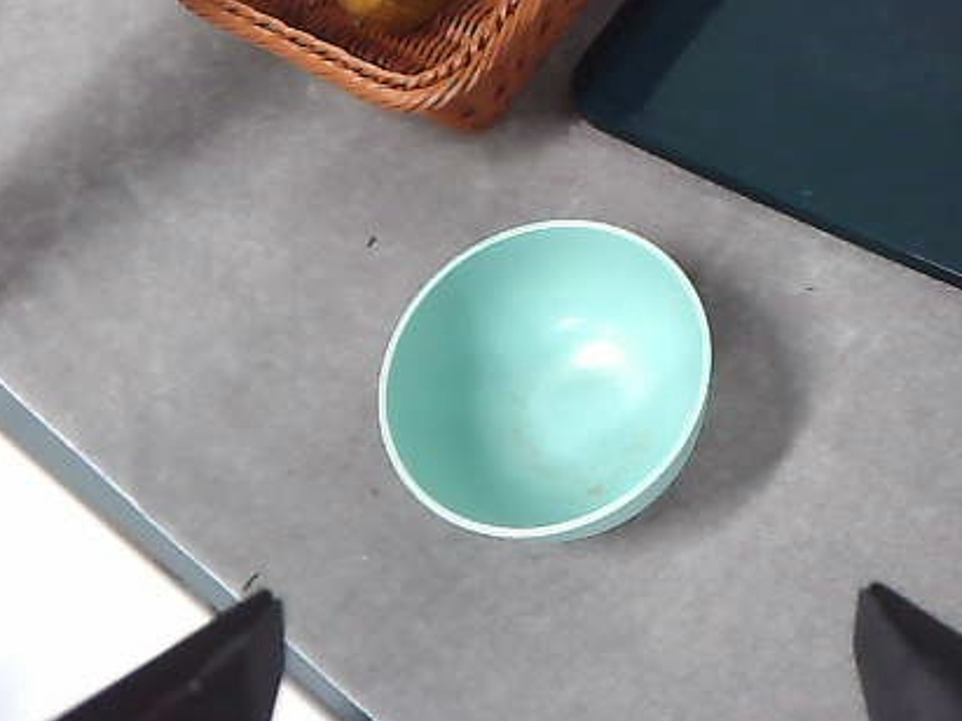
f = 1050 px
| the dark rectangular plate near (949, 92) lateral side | right |
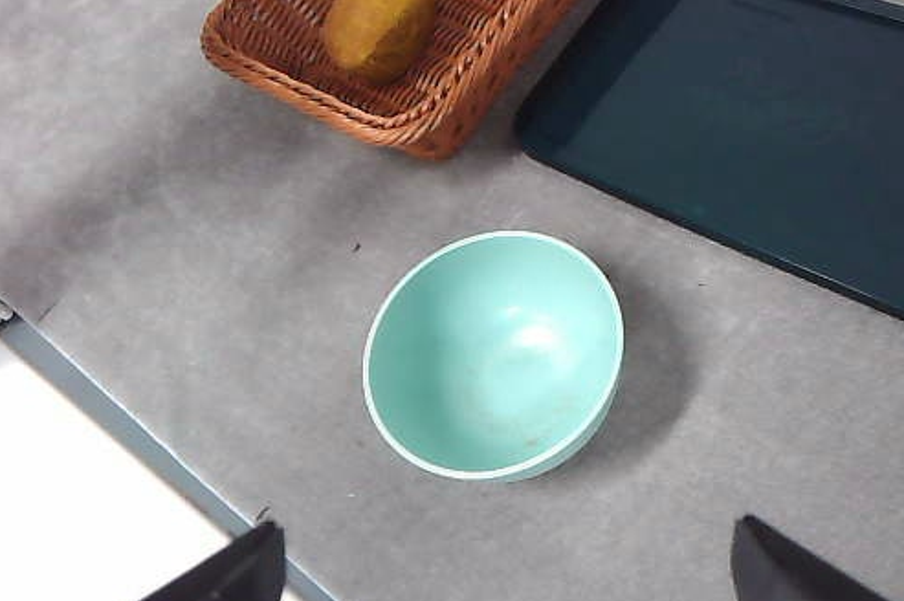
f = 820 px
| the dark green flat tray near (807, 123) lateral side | right |
